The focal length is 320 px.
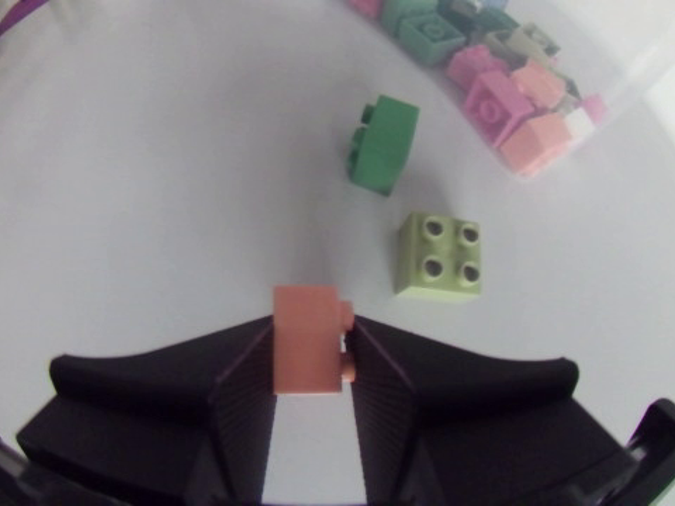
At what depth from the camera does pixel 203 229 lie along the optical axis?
132mm

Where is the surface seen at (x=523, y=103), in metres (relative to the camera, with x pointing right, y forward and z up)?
(0.101, 0.137, 0.078)

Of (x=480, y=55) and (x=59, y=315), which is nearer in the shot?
(x=59, y=315)

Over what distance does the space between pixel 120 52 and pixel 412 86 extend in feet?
0.724

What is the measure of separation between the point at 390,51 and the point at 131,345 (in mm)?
229

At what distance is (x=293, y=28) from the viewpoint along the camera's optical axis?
0.185m

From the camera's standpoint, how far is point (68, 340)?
10.7 centimetres

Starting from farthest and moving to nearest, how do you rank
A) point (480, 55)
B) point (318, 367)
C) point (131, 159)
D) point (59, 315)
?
point (480, 55)
point (131, 159)
point (59, 315)
point (318, 367)

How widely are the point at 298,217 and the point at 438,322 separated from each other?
0.249 ft

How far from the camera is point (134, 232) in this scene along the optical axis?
0.419 ft

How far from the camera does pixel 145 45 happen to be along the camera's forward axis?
0.171 m

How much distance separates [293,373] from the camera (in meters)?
0.085

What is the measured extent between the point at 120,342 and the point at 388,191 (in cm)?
13.9

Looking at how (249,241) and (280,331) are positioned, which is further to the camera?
(249,241)

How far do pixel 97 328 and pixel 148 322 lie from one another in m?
0.028

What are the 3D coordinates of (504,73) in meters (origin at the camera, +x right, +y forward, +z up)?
(0.097, 0.144, 0.100)

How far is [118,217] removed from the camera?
12.9cm

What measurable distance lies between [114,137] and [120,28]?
0.148m

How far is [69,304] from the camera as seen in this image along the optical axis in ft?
0.368

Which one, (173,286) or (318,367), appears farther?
(173,286)

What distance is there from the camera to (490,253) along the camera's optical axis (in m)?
0.144

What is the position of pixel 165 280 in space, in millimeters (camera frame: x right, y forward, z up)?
(-73, 123, -13)

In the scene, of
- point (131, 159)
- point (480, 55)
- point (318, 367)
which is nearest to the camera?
point (318, 367)
